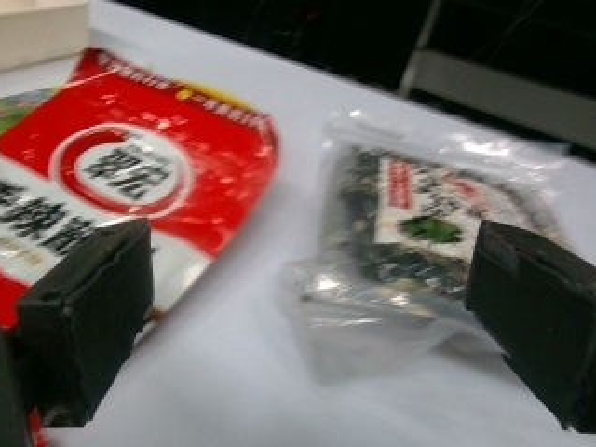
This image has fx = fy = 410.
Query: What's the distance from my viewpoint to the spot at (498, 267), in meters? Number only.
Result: 0.082
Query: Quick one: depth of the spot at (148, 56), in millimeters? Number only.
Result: 436
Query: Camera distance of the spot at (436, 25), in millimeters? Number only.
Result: 1579
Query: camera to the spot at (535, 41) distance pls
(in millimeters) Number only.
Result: 1511
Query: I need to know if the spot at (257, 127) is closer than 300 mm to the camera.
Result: yes
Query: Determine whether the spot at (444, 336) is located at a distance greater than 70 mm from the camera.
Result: yes
